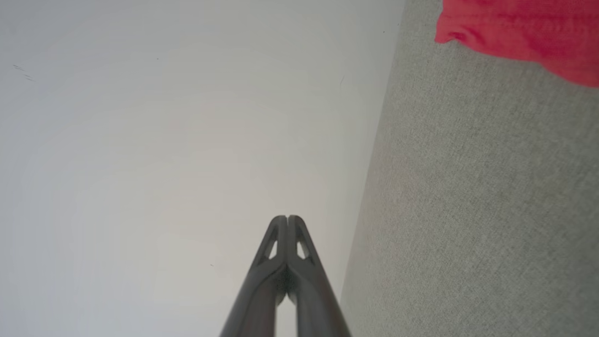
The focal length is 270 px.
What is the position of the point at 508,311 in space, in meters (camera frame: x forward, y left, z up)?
(0.135, -0.108, -0.073)

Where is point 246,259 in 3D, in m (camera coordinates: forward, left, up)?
(0.691, 0.139, -0.238)

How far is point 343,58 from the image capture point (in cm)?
54.6

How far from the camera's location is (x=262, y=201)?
0.649m

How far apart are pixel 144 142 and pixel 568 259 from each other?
63.7cm

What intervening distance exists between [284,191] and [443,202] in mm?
477

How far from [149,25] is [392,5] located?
17.12 inches

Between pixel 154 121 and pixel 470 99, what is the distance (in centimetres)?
55.8

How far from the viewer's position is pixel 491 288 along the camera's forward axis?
146 mm

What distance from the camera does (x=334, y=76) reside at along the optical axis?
0.557m

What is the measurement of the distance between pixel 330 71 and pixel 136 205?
1.655ft

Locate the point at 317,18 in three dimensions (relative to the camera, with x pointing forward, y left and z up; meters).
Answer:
(0.517, -0.031, 0.268)

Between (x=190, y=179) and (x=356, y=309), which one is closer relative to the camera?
(x=356, y=309)

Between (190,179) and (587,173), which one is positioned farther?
(190,179)

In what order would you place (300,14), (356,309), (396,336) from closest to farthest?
(396,336) → (356,309) → (300,14)

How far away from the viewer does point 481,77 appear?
0.553ft

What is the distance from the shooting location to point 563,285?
0.111 metres

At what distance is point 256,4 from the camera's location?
1.646ft

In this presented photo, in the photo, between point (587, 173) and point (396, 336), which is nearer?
point (587, 173)

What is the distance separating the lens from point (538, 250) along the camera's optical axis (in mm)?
123

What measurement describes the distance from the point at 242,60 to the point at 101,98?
0.283 m

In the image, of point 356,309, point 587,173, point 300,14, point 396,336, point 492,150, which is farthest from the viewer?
point 300,14

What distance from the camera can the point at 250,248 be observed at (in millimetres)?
684
